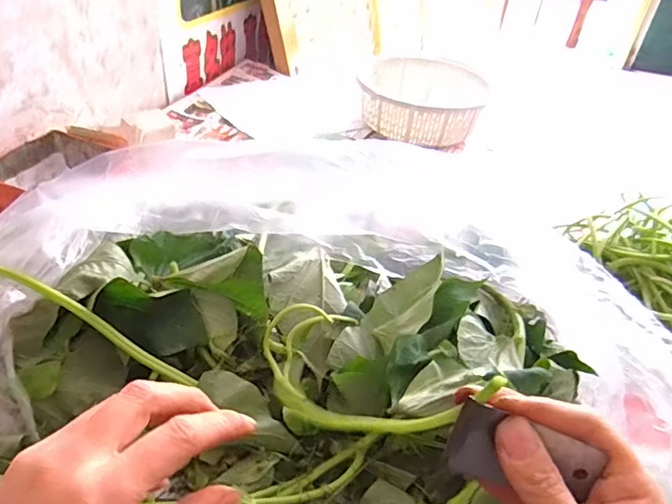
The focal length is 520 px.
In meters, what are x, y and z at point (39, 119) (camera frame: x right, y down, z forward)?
(-0.334, -0.149, 0.582)

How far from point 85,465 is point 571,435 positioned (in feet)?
0.642

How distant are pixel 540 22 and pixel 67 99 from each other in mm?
1934

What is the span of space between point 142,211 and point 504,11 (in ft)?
6.526

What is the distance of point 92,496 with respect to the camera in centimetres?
18.1

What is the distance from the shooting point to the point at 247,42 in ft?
3.012

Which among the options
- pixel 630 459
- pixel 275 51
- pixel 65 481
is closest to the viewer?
pixel 65 481

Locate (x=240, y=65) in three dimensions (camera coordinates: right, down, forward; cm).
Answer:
(-16.4, -32.0, 89.8)

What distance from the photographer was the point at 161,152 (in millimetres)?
413

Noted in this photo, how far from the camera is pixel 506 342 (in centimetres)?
38.7

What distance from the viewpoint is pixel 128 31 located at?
665mm

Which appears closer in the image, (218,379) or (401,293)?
(218,379)

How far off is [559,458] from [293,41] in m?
0.831

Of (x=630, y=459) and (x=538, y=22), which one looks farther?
(x=538, y=22)

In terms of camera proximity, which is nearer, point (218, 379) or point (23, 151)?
point (218, 379)

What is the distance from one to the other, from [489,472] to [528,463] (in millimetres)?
22

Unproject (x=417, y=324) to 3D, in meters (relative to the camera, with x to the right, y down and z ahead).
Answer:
(0.056, 0.050, 0.362)

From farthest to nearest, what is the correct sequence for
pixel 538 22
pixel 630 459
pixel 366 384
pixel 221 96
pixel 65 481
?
1. pixel 538 22
2. pixel 221 96
3. pixel 366 384
4. pixel 630 459
5. pixel 65 481

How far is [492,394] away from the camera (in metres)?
0.223

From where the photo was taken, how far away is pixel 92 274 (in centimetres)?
35.7

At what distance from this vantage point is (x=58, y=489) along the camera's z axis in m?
0.183

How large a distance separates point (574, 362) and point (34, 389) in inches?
14.61

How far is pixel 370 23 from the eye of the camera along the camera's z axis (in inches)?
45.91
